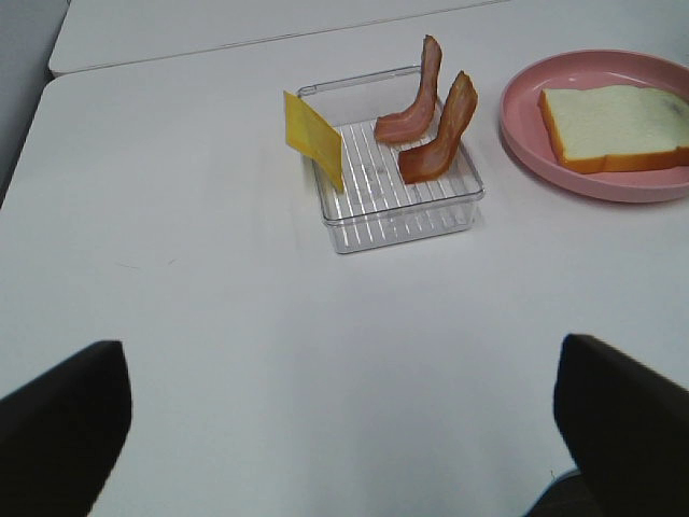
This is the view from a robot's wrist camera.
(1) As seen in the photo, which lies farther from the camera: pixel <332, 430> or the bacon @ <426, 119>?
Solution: bacon @ <426, 119>
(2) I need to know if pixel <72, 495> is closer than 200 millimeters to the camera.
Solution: yes
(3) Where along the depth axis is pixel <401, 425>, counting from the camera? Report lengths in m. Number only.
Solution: 0.358
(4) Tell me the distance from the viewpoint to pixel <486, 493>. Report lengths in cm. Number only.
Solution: 32.7
